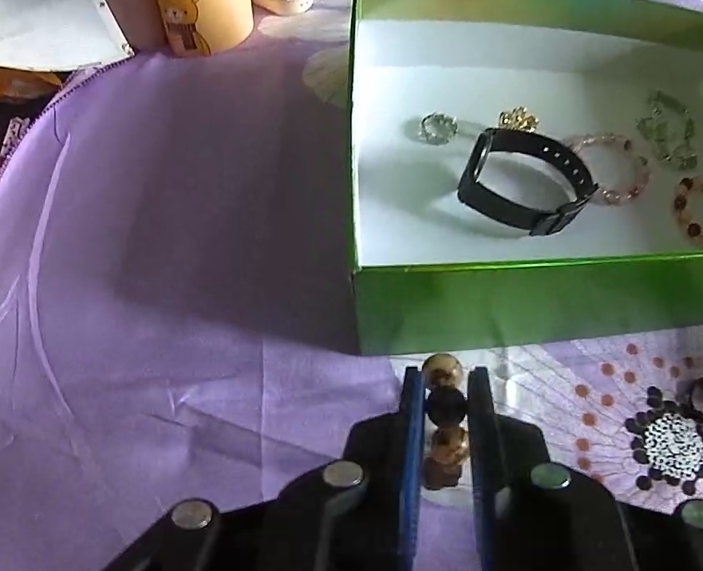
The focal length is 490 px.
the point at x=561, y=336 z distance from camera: 20.1 centimeters
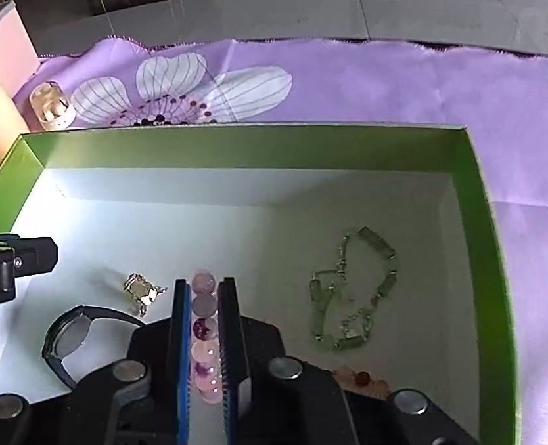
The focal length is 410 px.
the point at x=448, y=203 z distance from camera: 22.4 centimeters
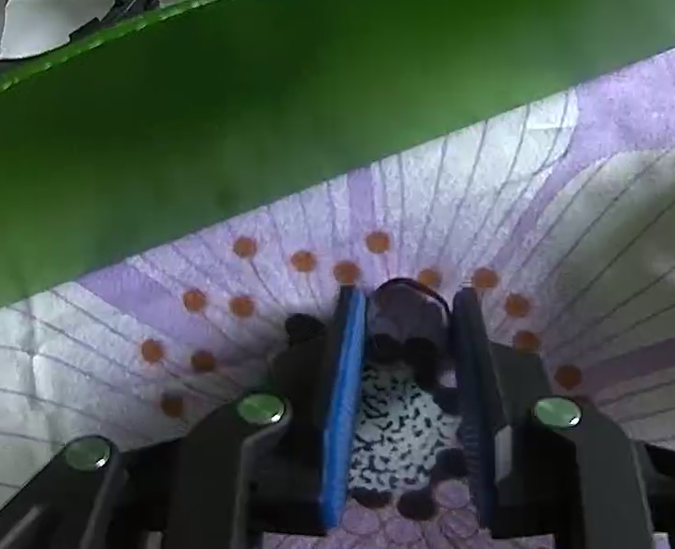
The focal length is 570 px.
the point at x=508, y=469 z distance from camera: 7.7 centimeters
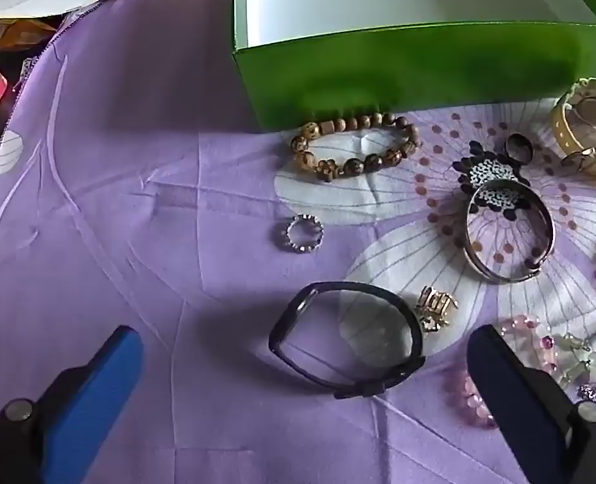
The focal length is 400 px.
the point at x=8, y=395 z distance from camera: 20.5 centimeters
